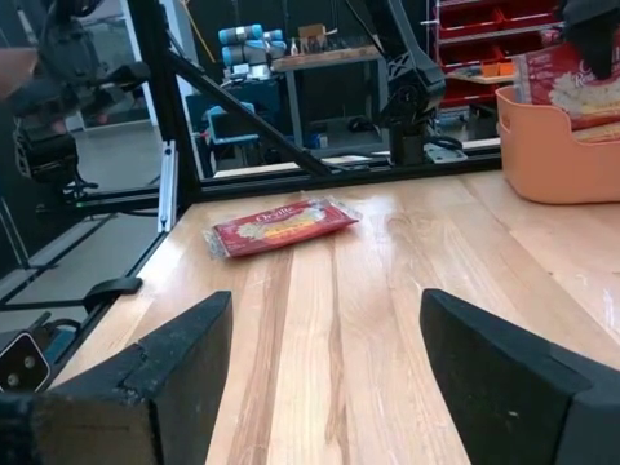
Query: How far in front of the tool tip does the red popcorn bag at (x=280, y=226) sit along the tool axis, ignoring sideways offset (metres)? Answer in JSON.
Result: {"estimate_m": 0.376}
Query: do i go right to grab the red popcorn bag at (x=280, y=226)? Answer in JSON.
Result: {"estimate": false}
